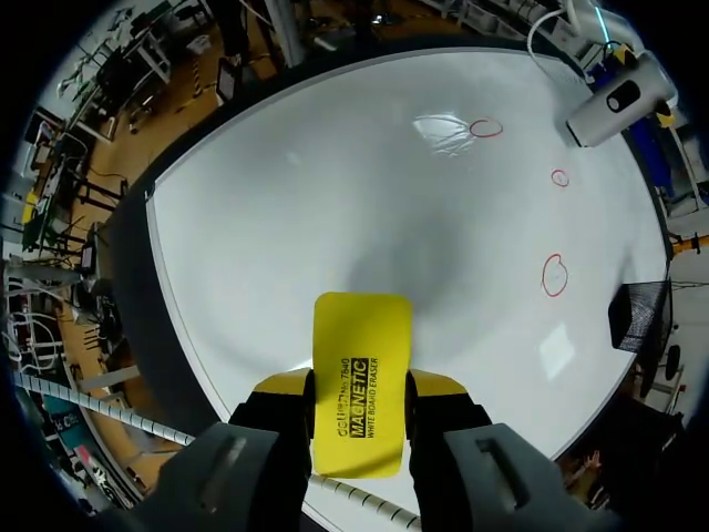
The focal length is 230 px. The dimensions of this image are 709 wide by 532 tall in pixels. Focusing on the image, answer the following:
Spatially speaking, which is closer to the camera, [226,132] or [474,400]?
[474,400]

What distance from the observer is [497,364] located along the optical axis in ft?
0.561

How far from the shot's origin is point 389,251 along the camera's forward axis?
0.181 m

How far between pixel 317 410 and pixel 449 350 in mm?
123

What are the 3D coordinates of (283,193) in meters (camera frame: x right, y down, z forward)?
(-0.067, -0.068, 0.188)

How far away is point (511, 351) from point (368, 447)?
15.7cm

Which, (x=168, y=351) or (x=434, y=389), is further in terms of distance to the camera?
(x=168, y=351)

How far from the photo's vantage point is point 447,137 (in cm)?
18.8

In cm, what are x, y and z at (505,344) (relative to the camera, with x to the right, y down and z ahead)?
(13.0, 6.5, 17.2)

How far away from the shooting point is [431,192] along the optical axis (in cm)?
18.4

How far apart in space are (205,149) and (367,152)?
7.33 inches

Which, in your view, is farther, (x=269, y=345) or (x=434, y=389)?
(x=269, y=345)

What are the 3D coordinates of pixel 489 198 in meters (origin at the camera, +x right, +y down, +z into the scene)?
(0.117, -0.066, 0.182)

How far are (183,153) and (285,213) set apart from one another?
0.186 meters

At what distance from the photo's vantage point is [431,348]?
175 mm

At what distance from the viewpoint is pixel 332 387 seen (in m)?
0.095

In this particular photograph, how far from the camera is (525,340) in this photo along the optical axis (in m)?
0.172

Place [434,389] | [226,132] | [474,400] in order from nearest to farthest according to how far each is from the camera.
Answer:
[434,389] < [474,400] < [226,132]

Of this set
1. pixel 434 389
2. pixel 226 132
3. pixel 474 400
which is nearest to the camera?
pixel 434 389

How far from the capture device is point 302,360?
17.7 cm

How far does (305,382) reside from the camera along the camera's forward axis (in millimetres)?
85

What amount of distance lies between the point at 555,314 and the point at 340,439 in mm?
225
